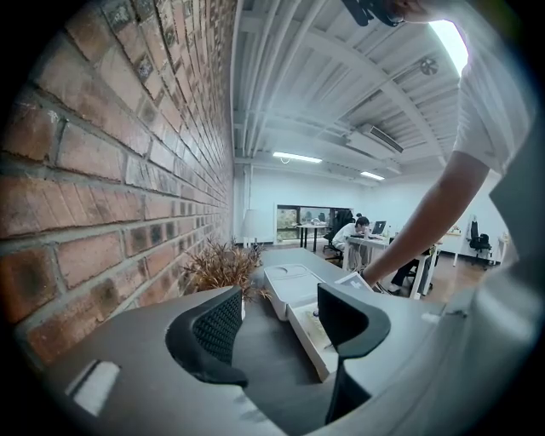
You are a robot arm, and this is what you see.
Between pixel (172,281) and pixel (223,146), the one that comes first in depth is pixel (172,281).
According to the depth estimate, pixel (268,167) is 12.0ft from the camera.
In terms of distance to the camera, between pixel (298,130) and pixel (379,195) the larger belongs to pixel (379,195).
